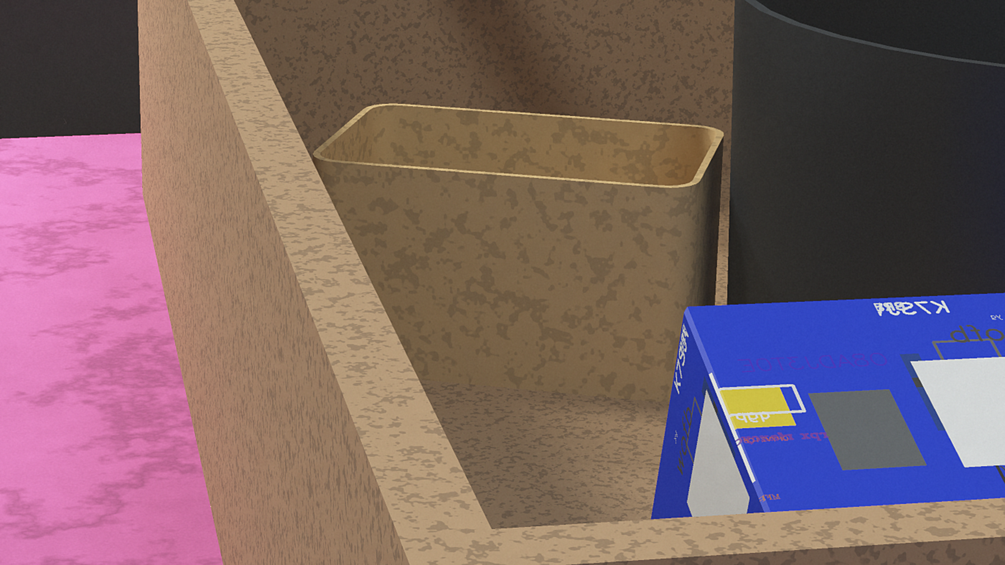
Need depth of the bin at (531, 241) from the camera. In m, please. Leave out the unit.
0.668
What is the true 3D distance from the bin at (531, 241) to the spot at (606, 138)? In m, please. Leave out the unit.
0.073
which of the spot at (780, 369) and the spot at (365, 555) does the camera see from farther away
spot at (780, 369)
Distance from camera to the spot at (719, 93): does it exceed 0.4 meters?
yep
